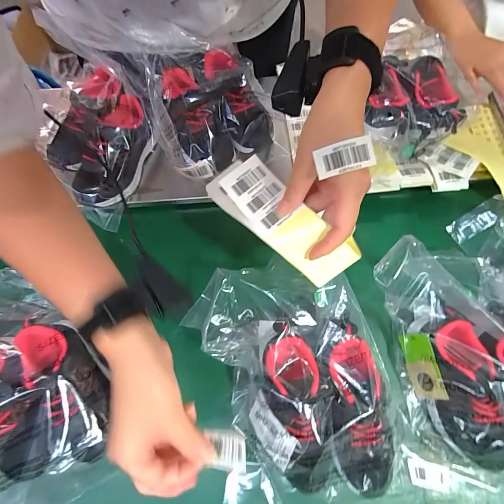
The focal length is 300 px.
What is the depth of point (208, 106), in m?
0.420
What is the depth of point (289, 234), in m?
0.290
